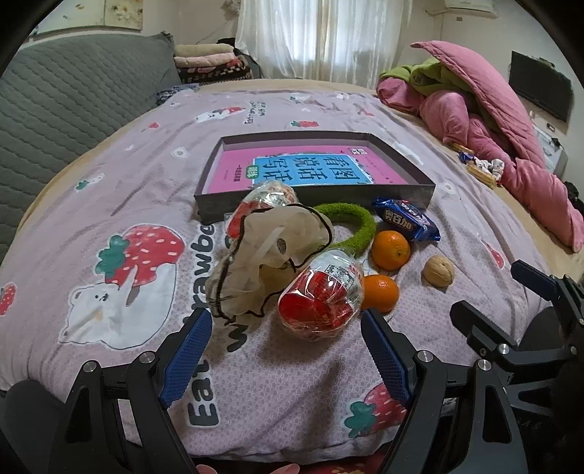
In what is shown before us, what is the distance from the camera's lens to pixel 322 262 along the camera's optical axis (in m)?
0.143

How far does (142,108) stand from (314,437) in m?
1.366

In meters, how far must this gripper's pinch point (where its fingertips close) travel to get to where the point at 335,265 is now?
0.041

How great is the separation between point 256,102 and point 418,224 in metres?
0.700

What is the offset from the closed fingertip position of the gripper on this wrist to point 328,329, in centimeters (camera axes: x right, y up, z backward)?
(2.5, -1.5, -0.1)

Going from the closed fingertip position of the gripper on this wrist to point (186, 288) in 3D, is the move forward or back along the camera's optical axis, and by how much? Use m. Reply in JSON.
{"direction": "forward", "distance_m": 0.049}

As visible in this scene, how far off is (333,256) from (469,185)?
0.409 meters

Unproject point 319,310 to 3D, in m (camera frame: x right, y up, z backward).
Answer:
(0.018, -0.035, -0.125)

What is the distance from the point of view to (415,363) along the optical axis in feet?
0.222

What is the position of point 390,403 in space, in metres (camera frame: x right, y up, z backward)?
(0.075, -0.114, -0.126)

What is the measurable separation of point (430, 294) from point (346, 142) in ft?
1.127

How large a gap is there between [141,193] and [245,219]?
27.4 centimetres

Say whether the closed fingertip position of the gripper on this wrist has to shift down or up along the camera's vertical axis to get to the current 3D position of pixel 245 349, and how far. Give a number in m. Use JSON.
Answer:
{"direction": "down", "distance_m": 0.037}

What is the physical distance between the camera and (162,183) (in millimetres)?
305

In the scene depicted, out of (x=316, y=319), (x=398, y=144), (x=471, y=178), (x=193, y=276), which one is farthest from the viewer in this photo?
(x=398, y=144)

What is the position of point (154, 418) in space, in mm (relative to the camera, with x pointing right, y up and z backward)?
(-39, -49, -42)

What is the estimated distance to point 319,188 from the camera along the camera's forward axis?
23.1 centimetres

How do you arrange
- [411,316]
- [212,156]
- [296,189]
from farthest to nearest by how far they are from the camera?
[212,156]
[296,189]
[411,316]

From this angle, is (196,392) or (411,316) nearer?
(196,392)

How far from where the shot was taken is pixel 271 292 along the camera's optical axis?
0.150 m

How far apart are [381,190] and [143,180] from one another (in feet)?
1.173

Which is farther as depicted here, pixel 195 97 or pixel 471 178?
pixel 195 97

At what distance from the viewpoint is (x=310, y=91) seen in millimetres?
794

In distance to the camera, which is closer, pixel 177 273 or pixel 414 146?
pixel 177 273

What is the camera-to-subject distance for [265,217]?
0.131 meters

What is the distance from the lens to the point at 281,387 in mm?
133

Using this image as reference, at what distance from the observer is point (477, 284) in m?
0.182
